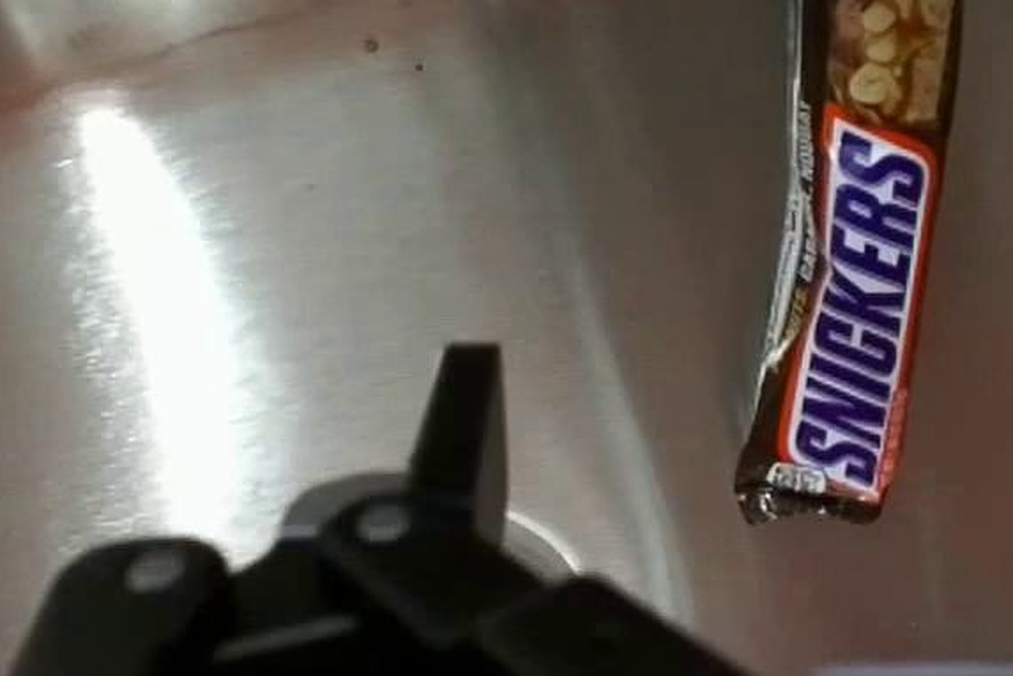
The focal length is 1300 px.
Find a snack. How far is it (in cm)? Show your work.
Pixel: (874, 27)
Edge pixels: (787, 217), (931, 234)
Apparent span = √((931 − 787)² + (234 − 217)²) = 145 px
Real span ≈ 3.0 cm
Distance = focal length × real span ÷ apparent span = 1300 × 3.0 ÷ 145 = 26.9 cm
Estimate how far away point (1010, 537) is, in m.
0.302
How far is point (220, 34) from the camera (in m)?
0.271
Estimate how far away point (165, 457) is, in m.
0.303
